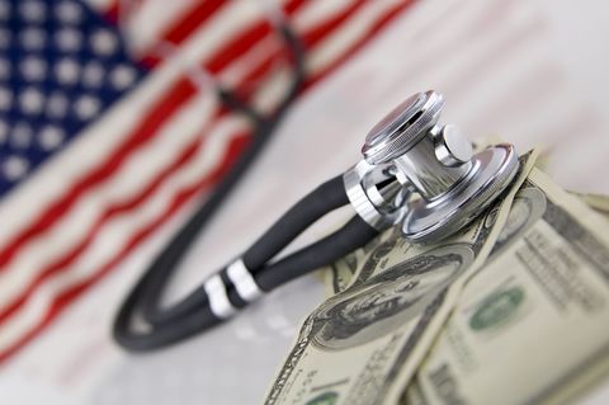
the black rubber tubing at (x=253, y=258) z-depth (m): 0.457
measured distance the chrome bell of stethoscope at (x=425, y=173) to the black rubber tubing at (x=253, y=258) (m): 0.094
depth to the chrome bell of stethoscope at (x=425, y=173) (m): 0.389
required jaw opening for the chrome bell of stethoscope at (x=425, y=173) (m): 0.047
